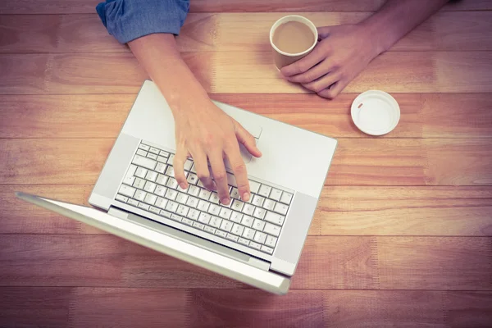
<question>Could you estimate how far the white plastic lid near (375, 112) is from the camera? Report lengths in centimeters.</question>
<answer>88.6 centimetres.</answer>
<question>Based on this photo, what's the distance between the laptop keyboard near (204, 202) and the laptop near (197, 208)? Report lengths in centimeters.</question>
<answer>My estimate is 1.6 centimetres.</answer>
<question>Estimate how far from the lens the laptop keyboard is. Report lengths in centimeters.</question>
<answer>Roughly 80.5 centimetres.</answer>
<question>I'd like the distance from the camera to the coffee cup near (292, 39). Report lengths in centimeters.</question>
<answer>Maybe 84.3 centimetres.</answer>
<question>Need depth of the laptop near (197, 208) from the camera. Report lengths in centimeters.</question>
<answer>It's 80.5 centimetres away.</answer>
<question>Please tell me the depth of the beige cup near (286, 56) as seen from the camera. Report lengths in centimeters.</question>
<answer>82.4 centimetres.</answer>
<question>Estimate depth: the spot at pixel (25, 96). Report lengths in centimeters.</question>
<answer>Looks like 92.5 centimetres.</answer>
